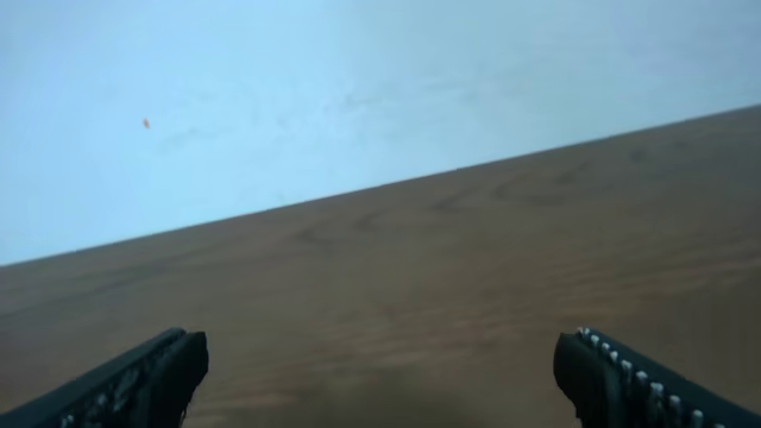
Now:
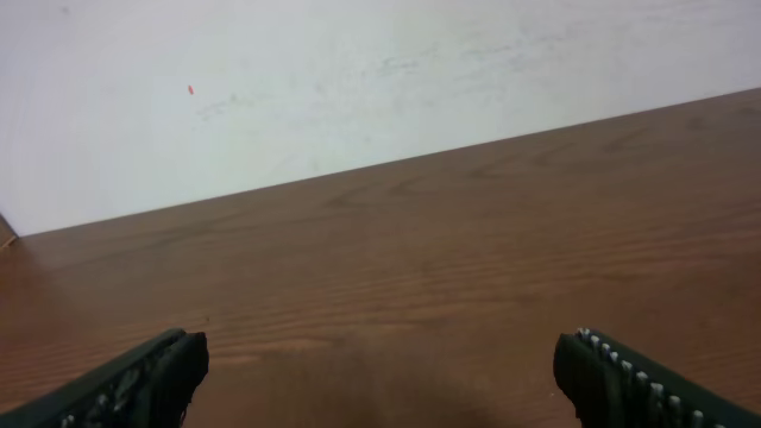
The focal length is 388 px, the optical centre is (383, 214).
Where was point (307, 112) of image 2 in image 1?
[266, 145]
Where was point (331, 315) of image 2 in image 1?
[298, 366]
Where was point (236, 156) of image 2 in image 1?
[191, 189]
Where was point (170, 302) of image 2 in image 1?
hidden
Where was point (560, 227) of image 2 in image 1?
[512, 266]
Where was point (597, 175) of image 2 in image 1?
[544, 210]
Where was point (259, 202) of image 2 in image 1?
[218, 237]
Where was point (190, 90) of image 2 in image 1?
[146, 124]
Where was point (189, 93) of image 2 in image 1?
[144, 126]
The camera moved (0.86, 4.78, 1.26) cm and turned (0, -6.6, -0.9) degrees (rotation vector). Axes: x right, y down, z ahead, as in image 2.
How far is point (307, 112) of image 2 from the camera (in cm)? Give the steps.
Same point in image 1: (266, 145)
Lens distortion: small
With the camera's turn undone = (266, 145) rotated by (0, 6.6, 0.9) degrees = (314, 145)
Parallax in y = 145 - 112 = 33 px
Pixels from centre = 145 - 214 = -69 px
Depth = (focal length × move down - pixels from centre × move ahead) / parallax = (388 × 4.78 - (-69) × 1.26) / 33 = (1854.64 - (-86.94)) / 33 = 1941.58 / 33 = 58.8 cm
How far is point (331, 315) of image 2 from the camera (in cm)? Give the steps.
Same point in image 1: (298, 366)
Lens distortion: small
With the camera's turn undone = (298, 366) rotated by (0, 6.6, 0.9) degrees = (342, 362)
Parallax in y = 362 - 315 = 47 px
Pixels from centre = 362 - 214 = 148 px
Depth = (focal length × move down - pixels from centre × move ahead) / parallax = (388 × 4.78 - 148 × 1.26) / 47 = (1854.64 - 186.48) / 47 = 1668.16 / 47 = 35.5 cm
